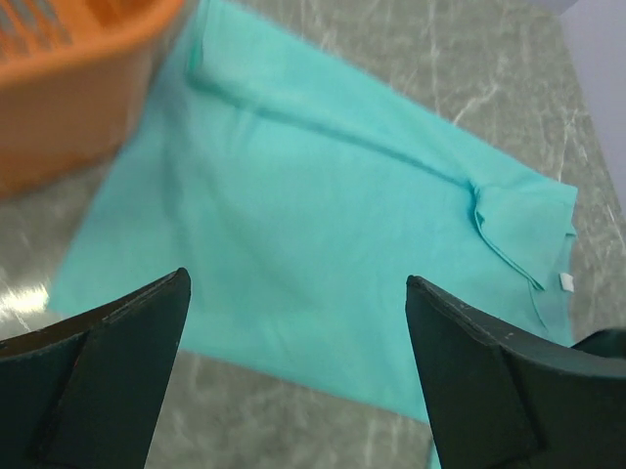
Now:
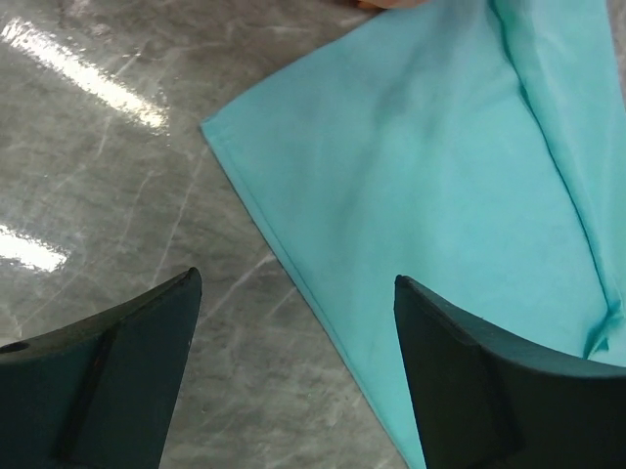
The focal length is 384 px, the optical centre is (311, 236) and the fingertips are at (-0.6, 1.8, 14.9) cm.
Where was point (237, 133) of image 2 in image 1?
[75, 290]
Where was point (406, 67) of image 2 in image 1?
[164, 165]
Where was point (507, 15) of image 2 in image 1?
[208, 85]
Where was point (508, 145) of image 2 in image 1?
[283, 151]
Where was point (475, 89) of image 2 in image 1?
[228, 138]
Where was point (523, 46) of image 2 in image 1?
[236, 92]
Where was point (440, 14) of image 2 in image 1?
[163, 117]
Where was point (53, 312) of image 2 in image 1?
out of view
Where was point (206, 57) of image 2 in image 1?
[21, 266]
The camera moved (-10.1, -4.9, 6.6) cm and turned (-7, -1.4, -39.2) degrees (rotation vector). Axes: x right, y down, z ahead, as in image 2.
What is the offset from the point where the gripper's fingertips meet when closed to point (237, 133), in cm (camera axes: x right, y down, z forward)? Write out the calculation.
Match in image 1: (75, 290)
Lens distortion: small
With the camera's turn undone = (75, 290) rotated by (7, 1.4, 39.2) degrees = (118, 88)
Parallax in x = 118 - 237 = -119 px
Pixels from centre = 118 - 311 = -193 px
Depth = (focal length * move right - pixels from centre * move ahead) / parallax = (384 * (-10.1) - (-193) * 6.6) / (-119) = (-3878.4 - (-1273.8)) / (-119) = -2604.6 / (-119) = 21.9 cm
Right of the camera = (x - centre x) * depth / focal length = (237 - 311) * 21.9 / 384 = -4.2 cm
Down from the camera = (y - centre y) * depth / focal length = (133 - 236) * 21.9 / 384 = -5.9 cm
From the fingertips = (right, down, depth) - fingertips = (-4.2, -5.9, 21.9) - (-0.6, 1.8, 14.9) = (-3.6, -7.7, 7.0) cm
Between the fingers? no
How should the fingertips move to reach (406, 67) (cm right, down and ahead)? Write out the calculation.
Match in image 1: (164, 165)
Lens distortion: small
With the camera's turn undone = (164, 165) rotated by (7, 1.4, 39.2) degrees = (264, 41)
Parallax in x = 264 - 406 = -142 px
Pixels from centre = 264 - 311 = -47 px
Depth = (focal length * move right - pixels from centre * move ahead) / parallax = (384 * (-10.1) - (-47) * 6.6) / (-142) = (-3878.4 - (-310.2)) / (-142) = -3568.2 / (-142) = 25.1 cm
Right of the camera: about 6.2 cm
Down from the camera: about -11.2 cm
From the fingertips = (right, down, depth) - fingertips = (6.2, -11.2, 25.1) - (-0.6, 1.8, 14.9) = (6.8, -13.0, 10.2) cm
Between the fingers? no
